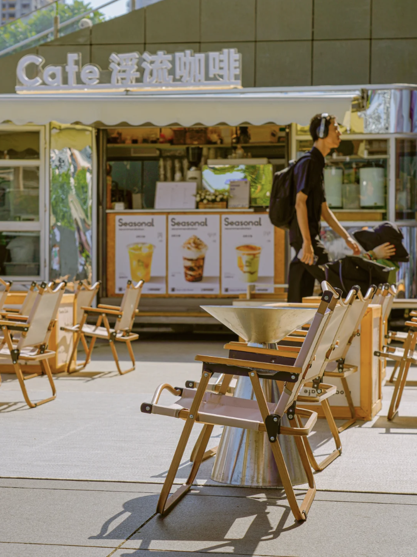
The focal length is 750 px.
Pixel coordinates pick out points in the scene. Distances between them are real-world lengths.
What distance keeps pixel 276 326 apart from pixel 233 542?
3.58 ft

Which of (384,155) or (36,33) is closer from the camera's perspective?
(384,155)

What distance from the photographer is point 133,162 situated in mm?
12078

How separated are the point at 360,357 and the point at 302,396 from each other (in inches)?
60.2

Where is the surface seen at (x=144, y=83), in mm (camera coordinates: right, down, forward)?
(-948, -2897, 11062)

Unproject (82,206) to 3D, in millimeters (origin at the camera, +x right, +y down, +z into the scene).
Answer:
(-1922, -1104, 11367)

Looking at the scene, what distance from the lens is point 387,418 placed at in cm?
551

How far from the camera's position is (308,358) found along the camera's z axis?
3.22m

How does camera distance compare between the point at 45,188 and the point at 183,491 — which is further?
the point at 45,188

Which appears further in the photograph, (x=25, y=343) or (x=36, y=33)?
(x=36, y=33)

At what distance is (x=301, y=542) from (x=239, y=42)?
11148 mm

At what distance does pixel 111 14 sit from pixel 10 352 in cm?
913

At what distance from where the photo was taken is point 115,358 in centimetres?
780

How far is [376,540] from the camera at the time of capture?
294cm

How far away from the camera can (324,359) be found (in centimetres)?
404

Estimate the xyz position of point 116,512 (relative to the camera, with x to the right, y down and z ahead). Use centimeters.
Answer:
(-41, 103, 329)

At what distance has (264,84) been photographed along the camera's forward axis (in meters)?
12.8

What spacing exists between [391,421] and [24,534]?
3.15 meters

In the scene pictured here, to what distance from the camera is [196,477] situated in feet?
12.7

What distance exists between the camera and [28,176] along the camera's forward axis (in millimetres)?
11805

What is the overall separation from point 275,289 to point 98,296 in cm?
271

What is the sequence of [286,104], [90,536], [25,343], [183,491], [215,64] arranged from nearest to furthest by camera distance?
1. [90,536]
2. [183,491]
3. [25,343]
4. [286,104]
5. [215,64]

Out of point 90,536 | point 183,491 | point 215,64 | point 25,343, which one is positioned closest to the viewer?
point 90,536
